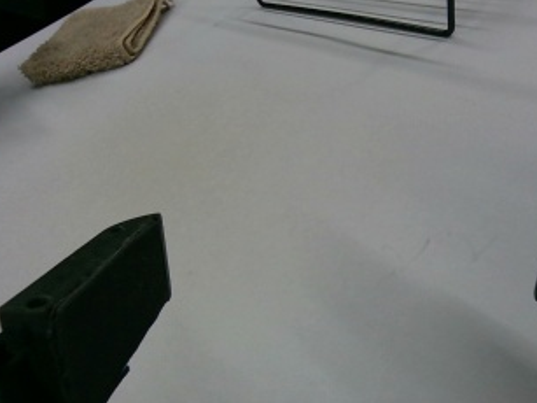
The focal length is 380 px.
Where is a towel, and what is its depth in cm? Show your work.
Position in the image: (95, 35)
Edge pixels: (23, 62), (160, 20)
Span in the image = √((160 - 23)² + (62 - 20)²) = 143 px
Actual span ≈ 15.3 cm
Distance = focal length × actual span / span in the image = 380 × 15.3 / 143 = 40.7 cm
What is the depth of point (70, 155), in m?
0.280
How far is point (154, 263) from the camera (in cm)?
8.4
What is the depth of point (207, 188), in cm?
21.1
